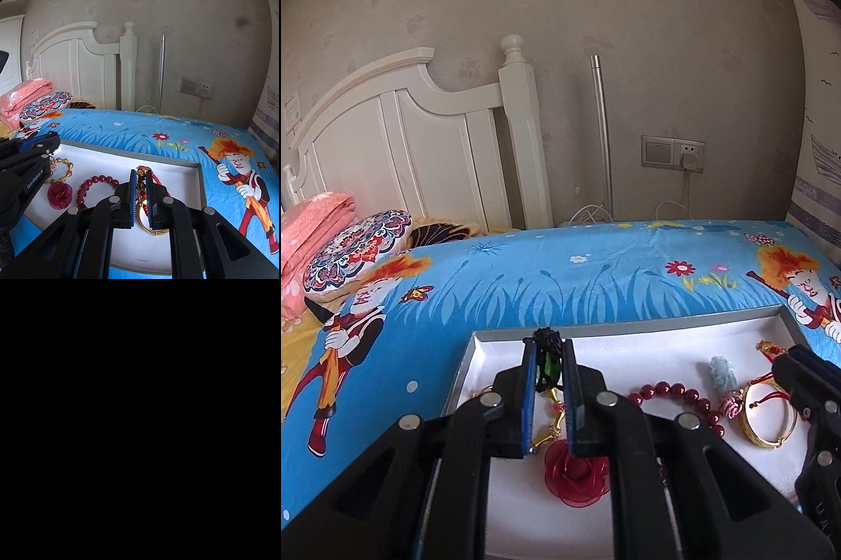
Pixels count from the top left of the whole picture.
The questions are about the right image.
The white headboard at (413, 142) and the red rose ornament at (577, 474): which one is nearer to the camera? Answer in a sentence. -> Between the white headboard at (413, 142) and the red rose ornament at (577, 474), the lens is nearest to the red rose ornament.
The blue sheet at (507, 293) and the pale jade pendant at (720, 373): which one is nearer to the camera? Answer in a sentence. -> Between the blue sheet at (507, 293) and the pale jade pendant at (720, 373), the lens is nearest to the pale jade pendant.
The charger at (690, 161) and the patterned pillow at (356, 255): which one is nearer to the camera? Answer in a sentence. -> Between the charger at (690, 161) and the patterned pillow at (356, 255), the lens is nearest to the patterned pillow.
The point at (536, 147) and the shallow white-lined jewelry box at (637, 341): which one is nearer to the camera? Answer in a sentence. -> Between the point at (536, 147) and the shallow white-lined jewelry box at (637, 341), the lens is nearest to the shallow white-lined jewelry box at (637, 341).
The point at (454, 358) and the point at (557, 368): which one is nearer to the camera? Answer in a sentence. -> Between the point at (454, 358) and the point at (557, 368), the lens is nearest to the point at (557, 368).
